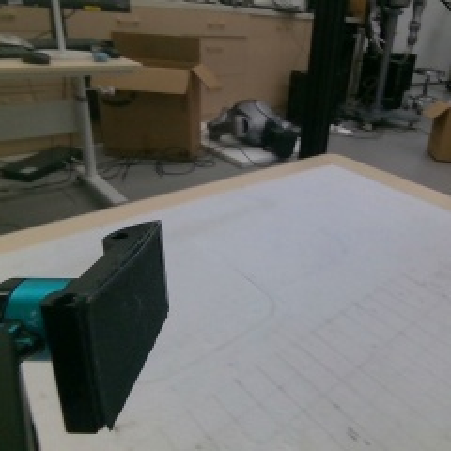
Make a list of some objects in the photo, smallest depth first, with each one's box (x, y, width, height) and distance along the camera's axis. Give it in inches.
- black keyboard: [30, 38, 79, 13]; 66.6 in
- brown cardboard box: [92, 32, 126, 128]; 90.6 in
- black and silver machine: [207, 100, 94, 60]; 103.7 in
- wooden drawer cabinet: [201, 36, 47, 39]; 113.8 in
- computer tower: [359, 49, 56, 60]; 155.9 in

